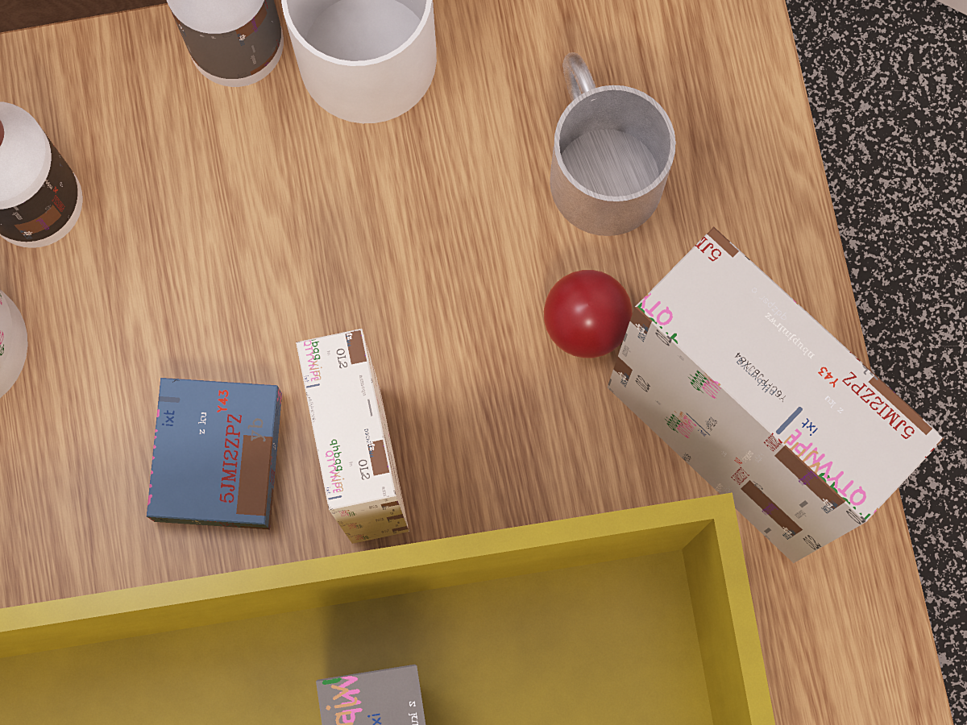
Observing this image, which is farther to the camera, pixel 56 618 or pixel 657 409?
pixel 657 409

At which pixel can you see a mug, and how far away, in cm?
[608,154], 121.5 cm

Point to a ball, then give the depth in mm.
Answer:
(587, 313), 1142 mm

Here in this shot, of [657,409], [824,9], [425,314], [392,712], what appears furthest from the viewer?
[824,9]

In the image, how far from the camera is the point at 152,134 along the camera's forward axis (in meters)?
1.222

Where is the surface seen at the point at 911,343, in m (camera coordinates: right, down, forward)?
(0.431, -0.019, 1.898)

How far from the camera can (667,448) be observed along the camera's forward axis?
1.181 meters

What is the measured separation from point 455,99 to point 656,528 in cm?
35.9

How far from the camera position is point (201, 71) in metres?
1.225

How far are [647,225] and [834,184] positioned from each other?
770mm

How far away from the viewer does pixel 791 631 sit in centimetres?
115.9

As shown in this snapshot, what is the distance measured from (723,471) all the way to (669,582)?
0.089 m

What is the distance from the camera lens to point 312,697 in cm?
114.9

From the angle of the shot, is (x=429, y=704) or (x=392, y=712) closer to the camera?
(x=392, y=712)

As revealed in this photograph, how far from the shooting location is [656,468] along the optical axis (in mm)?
1179

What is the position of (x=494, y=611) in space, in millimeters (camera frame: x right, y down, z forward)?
(7, 153, 1159)

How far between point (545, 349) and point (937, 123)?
2.937 feet

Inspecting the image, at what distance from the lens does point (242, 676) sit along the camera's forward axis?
1.151 meters

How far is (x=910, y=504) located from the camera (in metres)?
1.866
